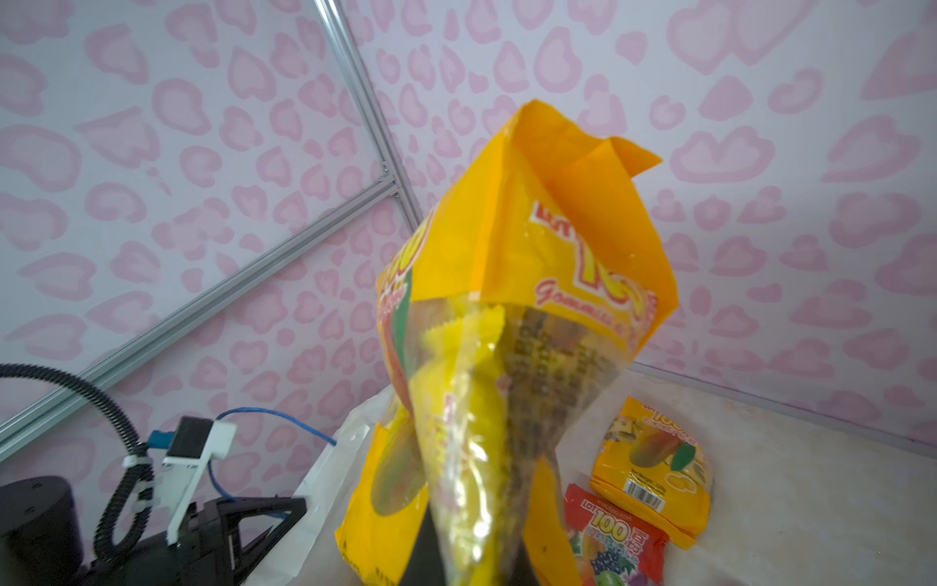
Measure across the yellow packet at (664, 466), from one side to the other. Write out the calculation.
Actual span ≈ 13.2 cm
Opposite edges: (633, 514), (686, 433)
Apparent span = √((686 − 633)² + (514 − 433)²) = 97 px
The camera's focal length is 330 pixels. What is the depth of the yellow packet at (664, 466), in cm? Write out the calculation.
Depth = focal length × actual span / apparent span = 330 × 13.2 / 97 = 44.9 cm
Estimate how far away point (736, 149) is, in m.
0.391
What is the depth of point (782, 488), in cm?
44.0
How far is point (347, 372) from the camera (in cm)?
77.2
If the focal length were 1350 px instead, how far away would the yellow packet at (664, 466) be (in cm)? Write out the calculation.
Depth = focal length × actual span / apparent span = 1350 × 13.2 / 97 = 183.7 cm
